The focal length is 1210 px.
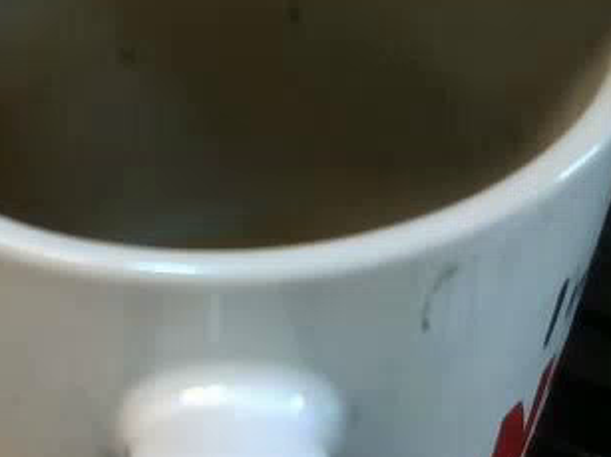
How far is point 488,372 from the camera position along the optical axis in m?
0.117

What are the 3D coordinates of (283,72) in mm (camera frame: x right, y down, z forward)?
(-3, -21, 171)

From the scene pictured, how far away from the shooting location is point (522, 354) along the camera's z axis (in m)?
0.121

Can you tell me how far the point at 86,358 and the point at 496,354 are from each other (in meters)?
0.039

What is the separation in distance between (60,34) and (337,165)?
0.043 meters

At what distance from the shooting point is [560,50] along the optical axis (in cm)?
14.2

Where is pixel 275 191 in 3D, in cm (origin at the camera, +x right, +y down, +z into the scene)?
(-0.4, -0.5, 18.1)

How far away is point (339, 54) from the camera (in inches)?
6.62

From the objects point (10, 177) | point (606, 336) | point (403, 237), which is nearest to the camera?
point (403, 237)

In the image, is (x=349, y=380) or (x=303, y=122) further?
(x=303, y=122)

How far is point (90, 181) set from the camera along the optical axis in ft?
0.572

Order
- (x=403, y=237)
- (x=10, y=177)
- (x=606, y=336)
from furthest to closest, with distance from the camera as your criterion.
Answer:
1. (x=606, y=336)
2. (x=10, y=177)
3. (x=403, y=237)

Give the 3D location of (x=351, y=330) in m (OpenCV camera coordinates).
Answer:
(0.004, 0.008, 0.101)

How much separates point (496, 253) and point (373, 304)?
12mm

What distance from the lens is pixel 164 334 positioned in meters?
0.098

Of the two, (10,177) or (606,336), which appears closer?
(10,177)

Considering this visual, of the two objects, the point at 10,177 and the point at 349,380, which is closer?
the point at 349,380

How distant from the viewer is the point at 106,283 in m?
0.095

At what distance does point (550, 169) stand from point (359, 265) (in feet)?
0.067

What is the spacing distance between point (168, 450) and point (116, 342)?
1.0 centimetres

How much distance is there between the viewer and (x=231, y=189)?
0.594 ft

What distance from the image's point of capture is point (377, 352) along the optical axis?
104mm
